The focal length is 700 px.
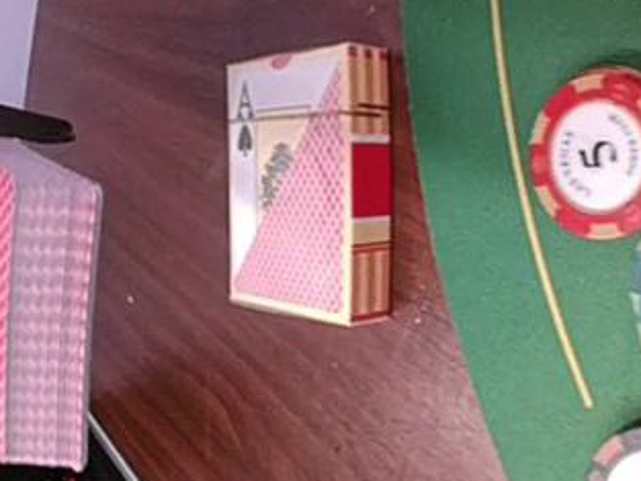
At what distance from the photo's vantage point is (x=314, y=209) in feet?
0.758

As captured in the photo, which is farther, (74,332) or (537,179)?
(537,179)

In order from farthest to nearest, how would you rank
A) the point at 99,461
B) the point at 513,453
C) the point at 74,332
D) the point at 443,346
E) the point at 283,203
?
the point at 99,461
the point at 283,203
the point at 443,346
the point at 513,453
the point at 74,332

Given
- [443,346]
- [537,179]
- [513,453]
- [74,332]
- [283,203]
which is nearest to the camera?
[74,332]

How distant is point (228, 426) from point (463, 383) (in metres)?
0.136

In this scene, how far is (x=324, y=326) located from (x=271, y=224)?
0.147ft

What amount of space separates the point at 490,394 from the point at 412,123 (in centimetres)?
8.8

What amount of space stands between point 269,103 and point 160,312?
15.0 cm

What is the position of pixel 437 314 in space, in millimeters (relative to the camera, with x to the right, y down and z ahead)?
(38, 24, 222)

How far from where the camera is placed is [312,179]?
0.757 feet

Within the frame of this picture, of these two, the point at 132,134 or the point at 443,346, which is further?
the point at 132,134

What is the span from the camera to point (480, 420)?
0.210 metres

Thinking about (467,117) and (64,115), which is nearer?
(467,117)

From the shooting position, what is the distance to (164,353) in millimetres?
349

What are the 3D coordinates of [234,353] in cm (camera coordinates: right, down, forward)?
(-3.8, 5.0, 30.4)

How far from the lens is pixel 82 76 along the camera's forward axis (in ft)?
1.321

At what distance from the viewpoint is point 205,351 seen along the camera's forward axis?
1.053 ft

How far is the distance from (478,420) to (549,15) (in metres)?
0.122

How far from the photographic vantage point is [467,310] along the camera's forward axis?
0.210 meters

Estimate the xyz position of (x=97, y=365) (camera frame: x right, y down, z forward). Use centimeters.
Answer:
(-13.7, 7.9, 41.0)

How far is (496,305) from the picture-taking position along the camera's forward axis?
0.202m

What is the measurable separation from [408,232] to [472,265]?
2.8 cm

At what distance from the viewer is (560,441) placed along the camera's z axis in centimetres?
18.7
